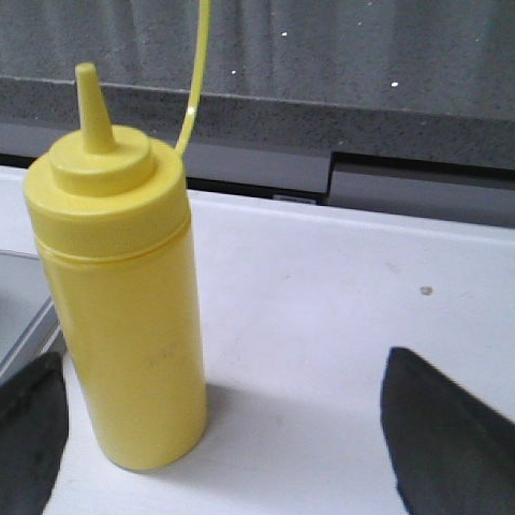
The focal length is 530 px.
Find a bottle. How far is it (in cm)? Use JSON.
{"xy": [105, 193], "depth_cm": 18.6}
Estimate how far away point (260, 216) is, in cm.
45.8
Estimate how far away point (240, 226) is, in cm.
44.7
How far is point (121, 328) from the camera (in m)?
0.210
